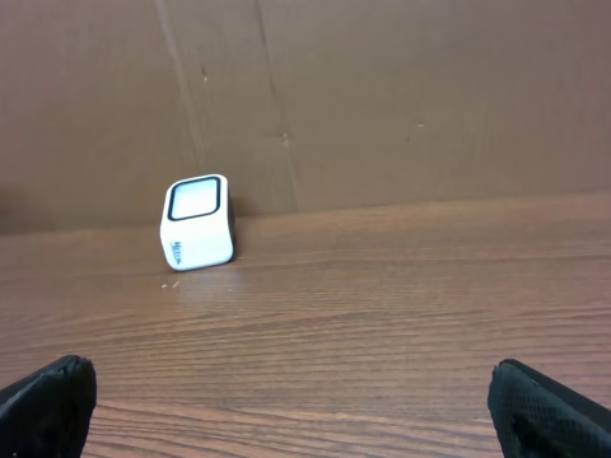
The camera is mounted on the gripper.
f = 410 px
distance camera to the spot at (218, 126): 61.8 centimetres.
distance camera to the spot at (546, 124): 52.4 centimetres.
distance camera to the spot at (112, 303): 49.8 centimetres.
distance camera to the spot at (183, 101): 61.2 centimetres.
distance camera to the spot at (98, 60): 61.2 centimetres.
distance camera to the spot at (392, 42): 51.8 centimetres.
